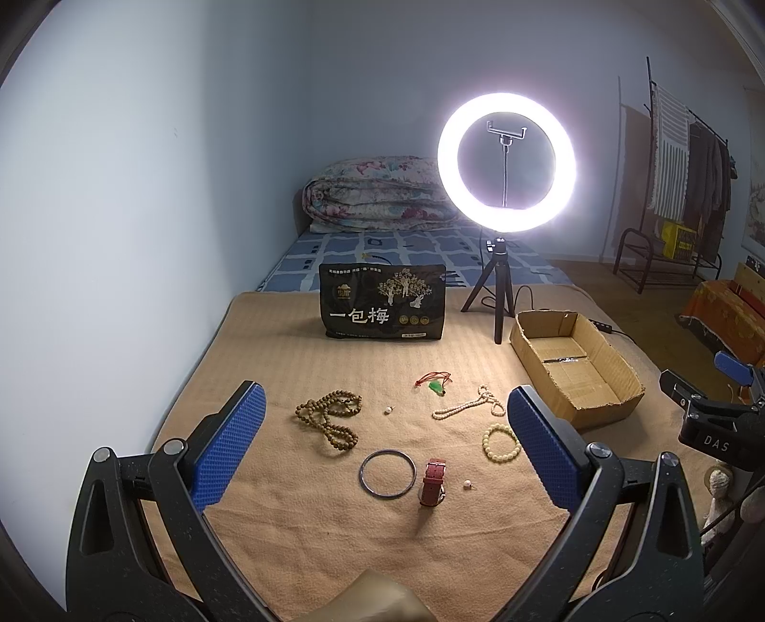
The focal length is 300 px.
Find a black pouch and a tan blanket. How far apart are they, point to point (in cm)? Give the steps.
Black pouch: at (381, 301), depth ≈ 54.8 cm
Tan blanket: at (296, 521), depth ≈ 25.5 cm
Difference in the image plane ≈ 26.8 cm
Depth difference = 54.8 − 25.5 = 29.3 cm
Total distance = √(difference in the image plane² + depth difference²) = √(26.8² + 29.3²) = 39.7 cm
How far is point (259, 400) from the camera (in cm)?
10.3
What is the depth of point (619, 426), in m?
0.33
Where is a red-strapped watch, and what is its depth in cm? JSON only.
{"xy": [431, 493], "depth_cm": 25.8}
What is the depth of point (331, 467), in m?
0.33
